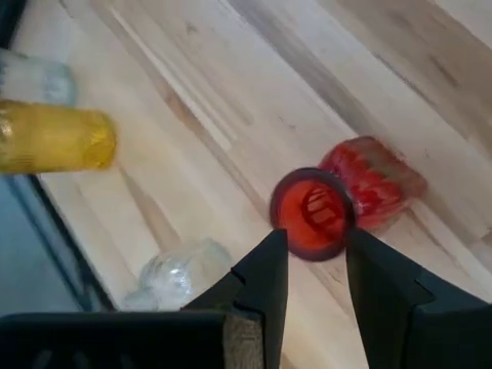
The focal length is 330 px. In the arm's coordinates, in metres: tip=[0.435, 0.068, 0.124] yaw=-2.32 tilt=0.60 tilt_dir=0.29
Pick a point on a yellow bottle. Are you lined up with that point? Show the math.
Yellow bottle: at (23, 137)
Going straight down, the gripper lands at: (398, 202)
Gap right in the picture ≈ -0.281 m
Gap up in the picture ≈ 0.046 m
Picture right, in the arm's axes = (cos(yaw), sin(yaw)) = (cos(-2.32), sin(-2.32)) = (-0.681, -0.732)
Picture up, in the arm's axes = (-sin(yaw), cos(yaw)) = (0.732, -0.681)
Move = gap right × picture right + gap up × picture up = -0.281 × (-0.681, -0.732) + 0.046 × (0.732, -0.681) = (0.225, 0.174) m
Goal = tip + move = (0.435, 0.068) + (0.225, 0.174) = (0.660, 0.242) m
Length of the move = √(0.225² + 0.174²) = 0.284 m
Lined up (within 0.02 m)? 0.284 ≥ 0.02, so no
